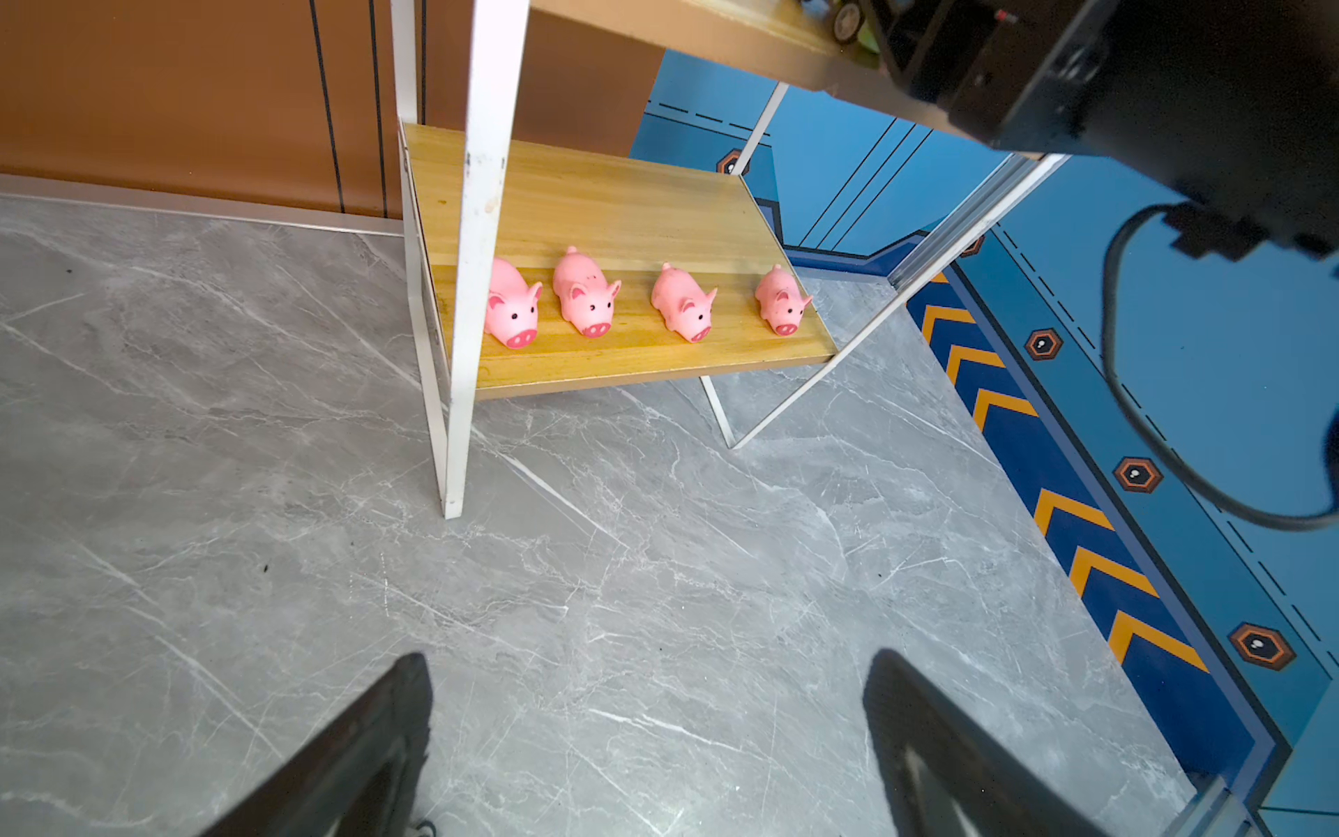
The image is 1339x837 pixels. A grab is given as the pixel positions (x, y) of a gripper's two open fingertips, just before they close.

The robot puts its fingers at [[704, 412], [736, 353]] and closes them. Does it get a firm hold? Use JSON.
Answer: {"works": false, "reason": "misses"}

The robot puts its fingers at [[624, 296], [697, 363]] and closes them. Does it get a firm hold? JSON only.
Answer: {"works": false, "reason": "slips"}

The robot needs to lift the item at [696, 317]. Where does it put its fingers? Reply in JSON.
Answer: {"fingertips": [[642, 281], [712, 345]]}

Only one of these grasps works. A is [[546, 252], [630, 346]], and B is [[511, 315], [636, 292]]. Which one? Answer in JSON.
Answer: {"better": "A", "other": "blocked"}

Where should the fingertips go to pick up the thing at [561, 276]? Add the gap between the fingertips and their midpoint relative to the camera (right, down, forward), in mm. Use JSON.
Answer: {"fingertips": [[574, 363], [583, 248]], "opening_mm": 89, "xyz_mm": [-45, -62, 285]}

